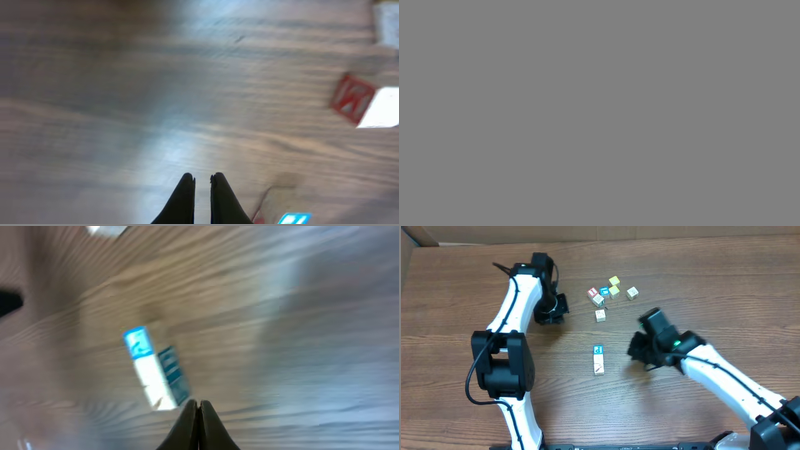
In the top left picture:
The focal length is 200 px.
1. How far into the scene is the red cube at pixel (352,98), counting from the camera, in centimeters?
14.3 centimeters
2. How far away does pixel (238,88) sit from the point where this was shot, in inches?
5.7 inches
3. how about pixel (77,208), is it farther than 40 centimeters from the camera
No
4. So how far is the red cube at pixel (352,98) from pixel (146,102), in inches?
5.7 inches
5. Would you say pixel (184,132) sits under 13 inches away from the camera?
Yes
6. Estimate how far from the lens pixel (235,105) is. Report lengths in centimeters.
15.2 centimeters
